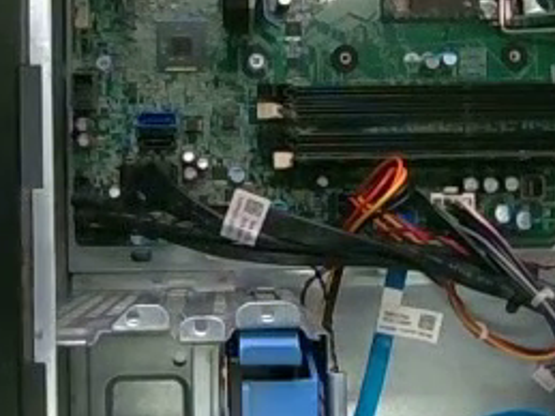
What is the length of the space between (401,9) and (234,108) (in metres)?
0.085

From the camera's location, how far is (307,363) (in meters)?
0.239

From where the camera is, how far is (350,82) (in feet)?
1.226

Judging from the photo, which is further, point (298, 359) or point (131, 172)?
point (131, 172)

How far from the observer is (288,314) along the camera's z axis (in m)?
0.231

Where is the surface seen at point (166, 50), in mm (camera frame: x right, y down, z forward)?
(-49, -69, 367)

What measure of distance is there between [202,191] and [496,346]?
144mm

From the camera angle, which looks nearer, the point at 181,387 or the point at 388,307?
the point at 388,307

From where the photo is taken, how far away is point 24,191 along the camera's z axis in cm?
21.4

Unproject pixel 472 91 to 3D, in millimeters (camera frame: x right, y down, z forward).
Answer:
(84, -50, 371)

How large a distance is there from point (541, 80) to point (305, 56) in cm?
10.4

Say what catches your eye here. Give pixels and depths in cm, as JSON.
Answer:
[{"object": "blue disk carrier", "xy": [271, 395], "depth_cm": 23.1}]

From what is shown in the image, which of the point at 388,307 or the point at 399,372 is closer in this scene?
the point at 388,307

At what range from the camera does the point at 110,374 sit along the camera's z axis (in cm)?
38.0

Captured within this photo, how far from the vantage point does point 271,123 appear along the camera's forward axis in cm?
35.9

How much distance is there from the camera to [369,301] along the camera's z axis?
0.390 meters

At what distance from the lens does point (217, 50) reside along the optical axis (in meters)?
0.370

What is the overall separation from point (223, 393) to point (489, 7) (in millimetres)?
226
